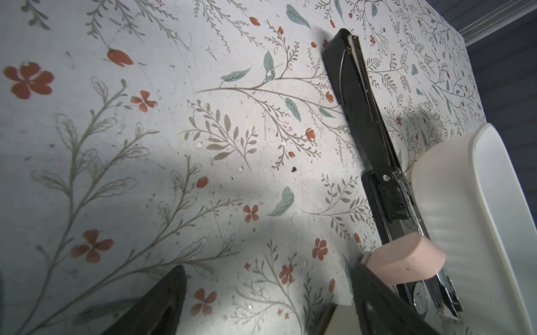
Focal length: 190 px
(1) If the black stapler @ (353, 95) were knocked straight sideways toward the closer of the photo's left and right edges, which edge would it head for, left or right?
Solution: right
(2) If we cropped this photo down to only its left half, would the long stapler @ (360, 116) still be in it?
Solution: no
